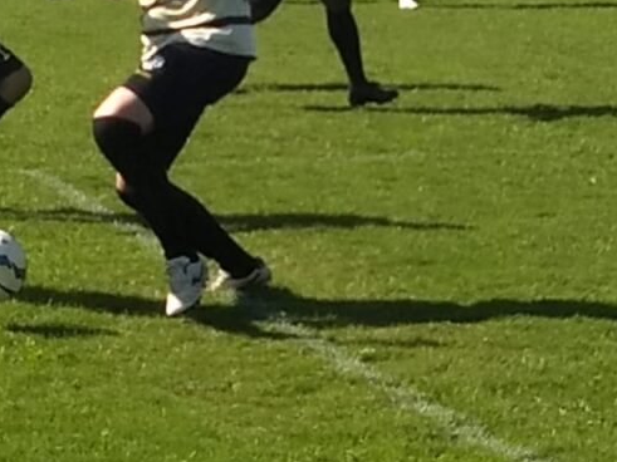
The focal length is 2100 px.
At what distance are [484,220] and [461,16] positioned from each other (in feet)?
28.2

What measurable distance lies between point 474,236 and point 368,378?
2.35m

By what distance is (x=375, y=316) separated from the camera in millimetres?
7897

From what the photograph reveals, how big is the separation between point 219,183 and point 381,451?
4.58 metres

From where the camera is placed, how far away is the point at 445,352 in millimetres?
7361

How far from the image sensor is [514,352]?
7.34m

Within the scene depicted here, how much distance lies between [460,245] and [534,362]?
1949mm

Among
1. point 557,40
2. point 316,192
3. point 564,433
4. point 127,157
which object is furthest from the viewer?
point 557,40

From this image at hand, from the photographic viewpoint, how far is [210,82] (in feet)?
25.4

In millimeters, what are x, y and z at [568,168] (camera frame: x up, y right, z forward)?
(321, 1342, 10820)

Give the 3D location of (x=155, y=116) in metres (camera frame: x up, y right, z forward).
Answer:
(0.42, -0.56, 7.70)

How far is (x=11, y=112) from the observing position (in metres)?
12.9

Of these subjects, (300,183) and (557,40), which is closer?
(300,183)

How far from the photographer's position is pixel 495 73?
14.5m

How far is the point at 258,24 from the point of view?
1710 cm

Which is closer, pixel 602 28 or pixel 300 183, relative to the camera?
pixel 300 183

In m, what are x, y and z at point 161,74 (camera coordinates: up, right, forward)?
(0.58, -0.54, 7.72)

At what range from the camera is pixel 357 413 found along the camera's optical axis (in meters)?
6.63

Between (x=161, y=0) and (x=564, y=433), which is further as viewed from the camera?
(x=161, y=0)

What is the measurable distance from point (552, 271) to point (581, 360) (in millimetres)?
1401

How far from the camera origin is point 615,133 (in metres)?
11.9

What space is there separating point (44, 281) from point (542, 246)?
2.15 m

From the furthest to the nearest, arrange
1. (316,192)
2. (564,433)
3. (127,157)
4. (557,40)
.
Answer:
1. (557,40)
2. (316,192)
3. (127,157)
4. (564,433)
